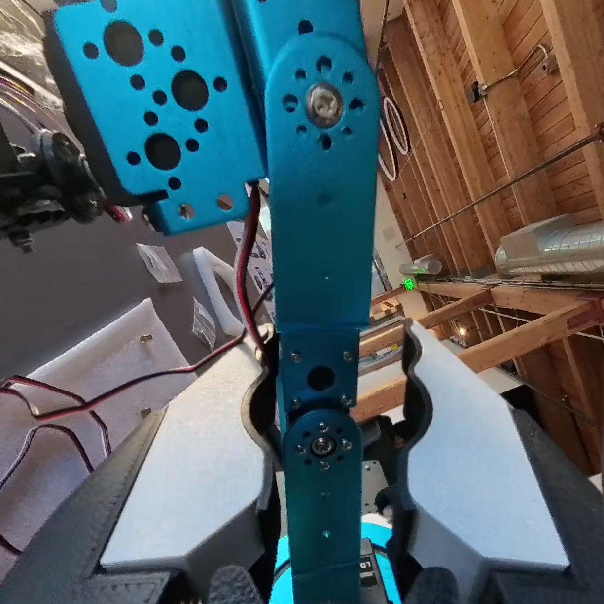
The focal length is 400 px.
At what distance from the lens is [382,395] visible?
10.064 feet

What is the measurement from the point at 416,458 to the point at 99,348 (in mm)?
246

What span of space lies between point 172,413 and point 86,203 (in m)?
0.066

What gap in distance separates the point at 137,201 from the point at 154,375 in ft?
0.765

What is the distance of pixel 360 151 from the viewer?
93mm

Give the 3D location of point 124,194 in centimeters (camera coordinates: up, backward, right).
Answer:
(2.4, -10.3, -4.1)

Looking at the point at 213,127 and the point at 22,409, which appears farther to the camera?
the point at 22,409

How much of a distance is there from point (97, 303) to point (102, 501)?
0.820 feet

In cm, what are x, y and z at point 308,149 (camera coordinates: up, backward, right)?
(3.2, -9.3, 0.2)

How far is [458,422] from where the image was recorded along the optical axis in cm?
8.2

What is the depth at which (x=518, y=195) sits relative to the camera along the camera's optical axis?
3.992 m

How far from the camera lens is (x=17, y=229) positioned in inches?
4.97

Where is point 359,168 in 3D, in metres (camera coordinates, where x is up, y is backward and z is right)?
(0.029, -0.093, 0.013)

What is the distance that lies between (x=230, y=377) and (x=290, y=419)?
2.0 cm

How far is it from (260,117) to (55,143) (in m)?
0.058

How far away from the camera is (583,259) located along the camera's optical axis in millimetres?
2596

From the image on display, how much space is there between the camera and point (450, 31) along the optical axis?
4.972 metres

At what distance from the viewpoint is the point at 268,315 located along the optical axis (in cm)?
68.8

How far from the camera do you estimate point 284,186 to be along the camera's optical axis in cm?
9.4
